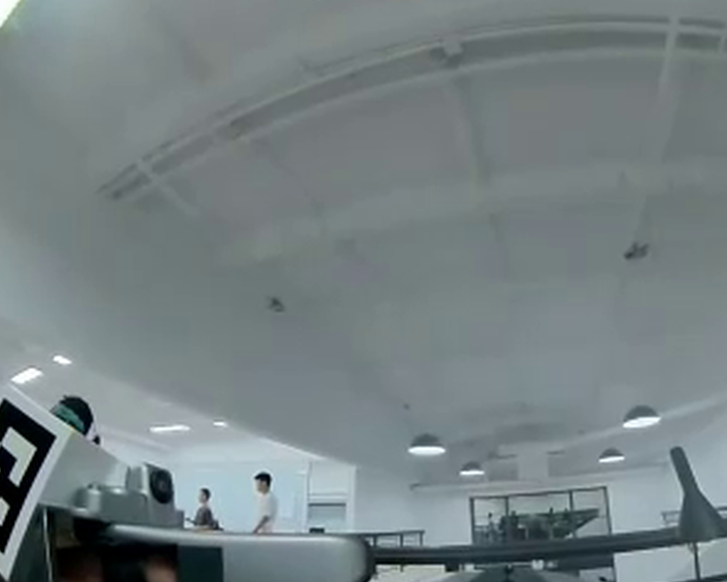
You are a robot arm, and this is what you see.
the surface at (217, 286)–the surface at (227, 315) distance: 0.35 m
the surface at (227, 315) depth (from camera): 4.38 m
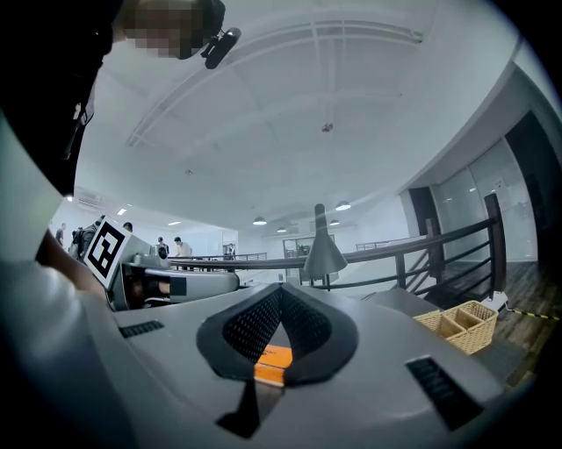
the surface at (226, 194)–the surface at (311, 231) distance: 4.66 m
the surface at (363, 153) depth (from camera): 3.38 m
